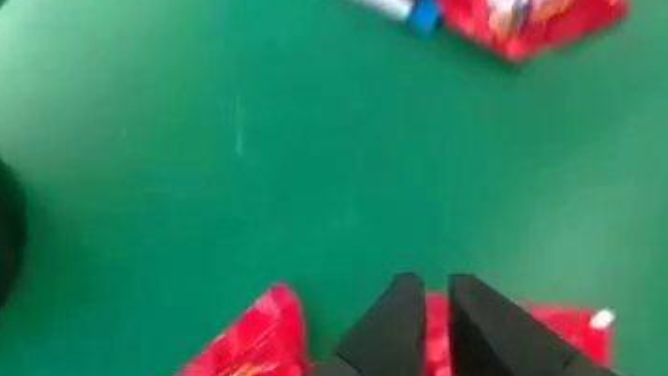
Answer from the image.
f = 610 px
Query: How far off is the surface at (563, 281) from whoever took this picture?
A. 14 inches
B. 8 inches
Result: B. 8 inches
Query: If I'm looking through this camera, how far away is the surface at (388, 188)?
A. 6 inches
B. 3 inches
C. 9 inches
D. 4 inches
Result: C. 9 inches
Query: If you measured straight from the surface at (215, 234) to the surface at (206, 309) with a ruler, what would you get (inches)? A rough figure will do.
Result: 1 inch
